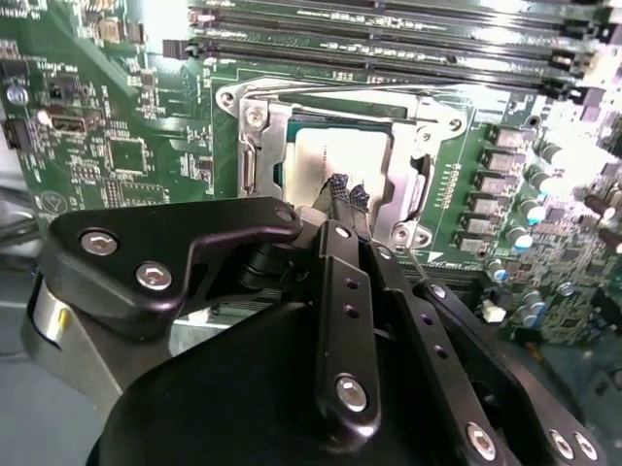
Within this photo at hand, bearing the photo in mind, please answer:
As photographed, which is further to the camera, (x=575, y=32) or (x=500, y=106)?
(x=500, y=106)

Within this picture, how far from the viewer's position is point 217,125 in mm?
163

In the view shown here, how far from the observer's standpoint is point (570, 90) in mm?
138

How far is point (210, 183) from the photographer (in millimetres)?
176

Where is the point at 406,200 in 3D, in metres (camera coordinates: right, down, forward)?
(0.041, -0.013, 0.162)

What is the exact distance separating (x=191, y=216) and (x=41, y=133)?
124mm

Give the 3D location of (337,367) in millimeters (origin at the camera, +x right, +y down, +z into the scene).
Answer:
(5, 23, 65)

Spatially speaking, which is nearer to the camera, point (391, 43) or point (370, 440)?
point (370, 440)

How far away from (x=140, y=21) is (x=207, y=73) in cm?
3.0

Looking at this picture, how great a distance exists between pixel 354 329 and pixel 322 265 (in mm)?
24

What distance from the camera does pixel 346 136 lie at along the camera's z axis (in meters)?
0.155

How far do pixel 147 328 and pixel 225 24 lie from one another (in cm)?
11.7

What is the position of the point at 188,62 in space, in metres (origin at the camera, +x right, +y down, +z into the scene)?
(-0.048, -0.066, 0.150)

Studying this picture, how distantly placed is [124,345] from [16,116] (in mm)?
150

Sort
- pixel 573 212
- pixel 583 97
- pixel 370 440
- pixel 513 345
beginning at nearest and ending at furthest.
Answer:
pixel 370 440
pixel 583 97
pixel 573 212
pixel 513 345

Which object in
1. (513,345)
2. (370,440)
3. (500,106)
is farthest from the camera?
(513,345)

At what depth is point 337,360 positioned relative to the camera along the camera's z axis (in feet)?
0.220

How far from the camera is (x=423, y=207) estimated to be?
16.9cm

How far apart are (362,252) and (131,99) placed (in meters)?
0.114

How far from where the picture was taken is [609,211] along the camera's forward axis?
0.164 metres

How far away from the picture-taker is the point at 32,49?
0.150 meters

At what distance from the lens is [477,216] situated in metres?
0.176

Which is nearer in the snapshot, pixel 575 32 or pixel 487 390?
pixel 487 390
